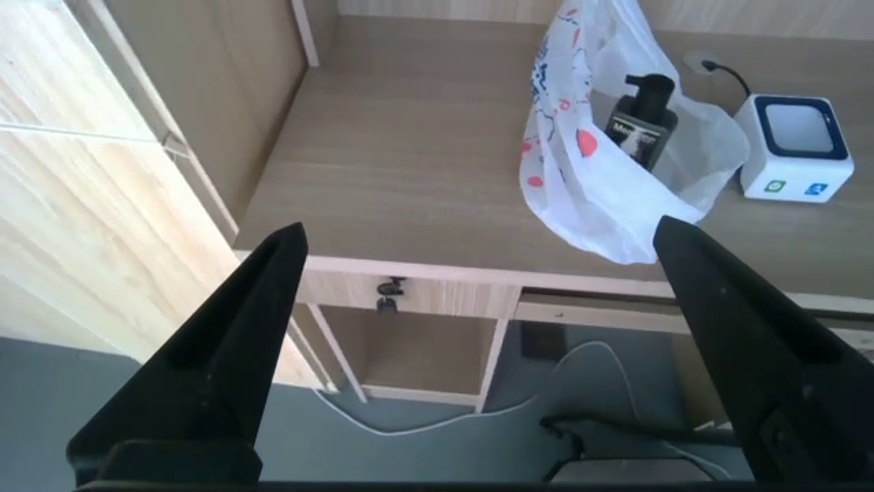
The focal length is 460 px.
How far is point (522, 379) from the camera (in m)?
1.10
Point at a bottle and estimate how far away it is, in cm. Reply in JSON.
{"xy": [642, 125], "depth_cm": 44.3}
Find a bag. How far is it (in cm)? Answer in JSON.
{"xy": [598, 200], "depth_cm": 44.0}
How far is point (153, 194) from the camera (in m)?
0.48
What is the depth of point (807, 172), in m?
0.48
